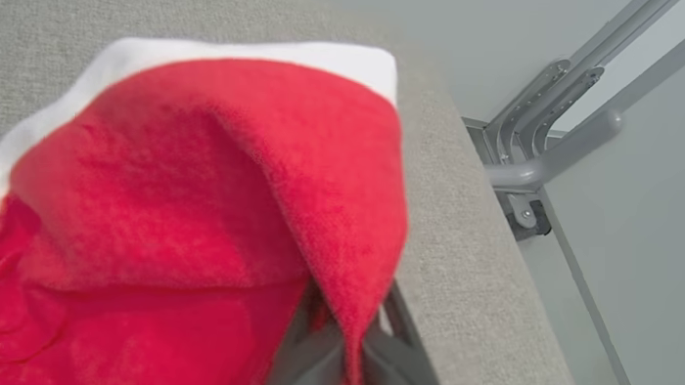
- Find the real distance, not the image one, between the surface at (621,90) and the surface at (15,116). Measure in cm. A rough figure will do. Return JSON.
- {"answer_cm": 72}
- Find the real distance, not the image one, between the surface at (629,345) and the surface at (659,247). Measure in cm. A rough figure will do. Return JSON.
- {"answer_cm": 13}
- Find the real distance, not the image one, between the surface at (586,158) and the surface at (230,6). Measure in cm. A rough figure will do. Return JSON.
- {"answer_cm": 61}
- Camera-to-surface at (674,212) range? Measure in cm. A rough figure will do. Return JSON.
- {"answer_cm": 58}
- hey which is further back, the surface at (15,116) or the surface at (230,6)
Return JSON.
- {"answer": "surface at (230,6)"}
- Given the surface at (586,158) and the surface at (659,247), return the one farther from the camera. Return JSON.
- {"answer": "surface at (586,158)"}
